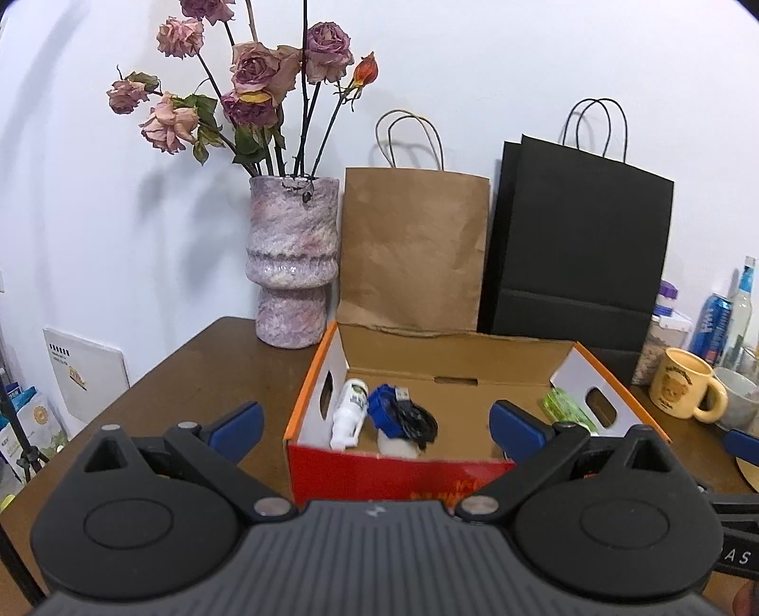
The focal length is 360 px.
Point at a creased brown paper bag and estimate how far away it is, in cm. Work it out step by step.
Position in the image: (412, 251)
Edges: (342, 215), (486, 226)
Size in the image = √((486 − 342)² + (226 − 215)²) = 144 px
True size ≈ 20.4 cm
Depth = focal length × true size ÷ size in the image = 360 × 20.4 ÷ 144 = 51.0 cm
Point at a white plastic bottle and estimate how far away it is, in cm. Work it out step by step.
Position in the image: (350, 412)
Edges: (334, 411), (364, 420)
Size in the image = √((364 − 334)² + (420 − 411)²) = 31 px
True size ≈ 3.0 cm
Depth = focal length × true size ÷ size in the image = 360 × 3.0 ÷ 31 = 34.8 cm
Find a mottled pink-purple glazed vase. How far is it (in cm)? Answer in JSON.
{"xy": [294, 261], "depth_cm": 44.4}
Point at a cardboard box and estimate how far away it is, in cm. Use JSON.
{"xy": [403, 474], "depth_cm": 22.2}
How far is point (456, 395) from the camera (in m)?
0.421
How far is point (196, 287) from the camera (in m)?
0.615
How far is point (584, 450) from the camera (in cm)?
8.3
